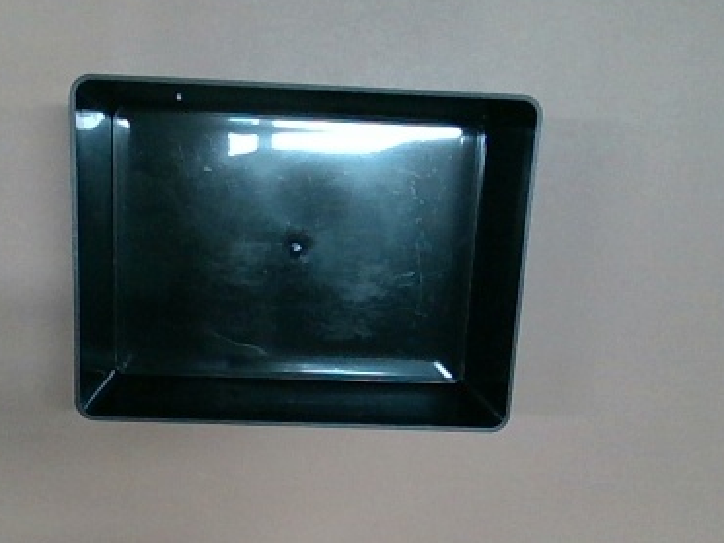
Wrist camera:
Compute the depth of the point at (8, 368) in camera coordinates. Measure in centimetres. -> 61.0 cm.
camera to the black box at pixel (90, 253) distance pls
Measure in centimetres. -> 56.2 cm.
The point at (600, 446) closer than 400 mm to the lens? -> No.
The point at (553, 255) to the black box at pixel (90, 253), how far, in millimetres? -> 379 mm.
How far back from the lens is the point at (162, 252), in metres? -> 0.617 m.
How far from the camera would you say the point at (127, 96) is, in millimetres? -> 555 mm.
